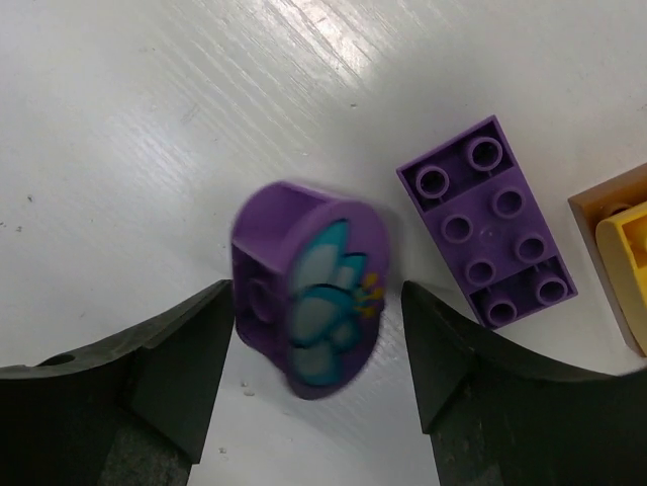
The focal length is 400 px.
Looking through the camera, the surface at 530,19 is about 4.6 in away.
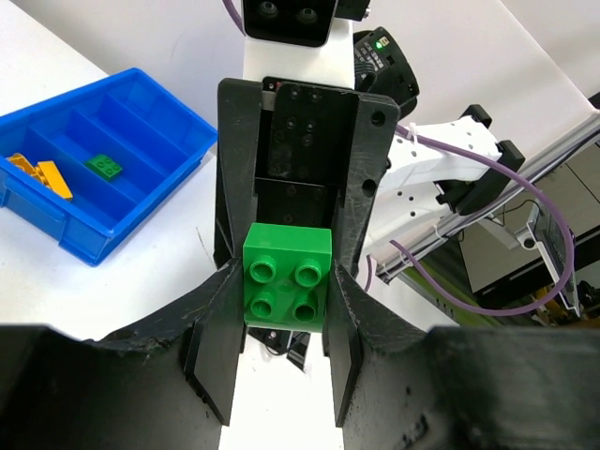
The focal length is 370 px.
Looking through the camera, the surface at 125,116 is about 24.9 in away.
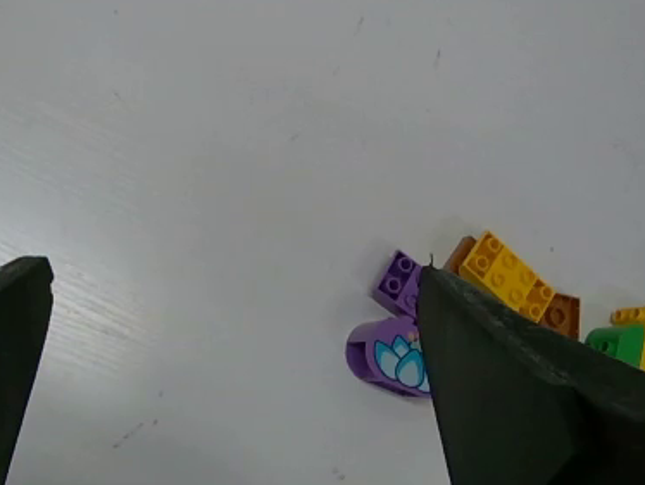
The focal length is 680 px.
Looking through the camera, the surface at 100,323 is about 15.0 in away.
